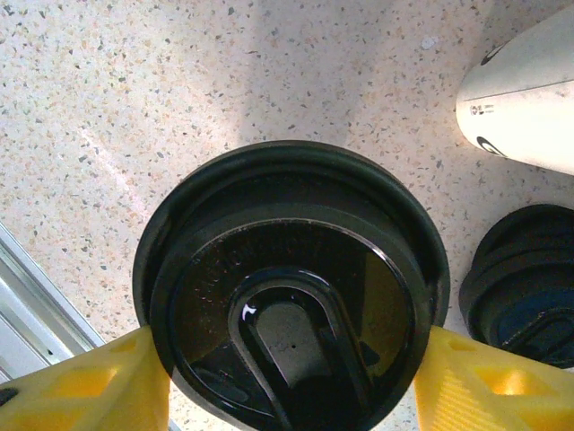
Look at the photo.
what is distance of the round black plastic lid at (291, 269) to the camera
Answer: 8.0 centimeters
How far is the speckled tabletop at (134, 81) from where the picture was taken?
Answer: 20.4 centimeters
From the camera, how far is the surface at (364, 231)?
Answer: 7.6 centimeters
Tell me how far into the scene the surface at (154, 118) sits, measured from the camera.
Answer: 21.0 centimeters
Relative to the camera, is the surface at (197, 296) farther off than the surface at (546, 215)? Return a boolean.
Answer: False
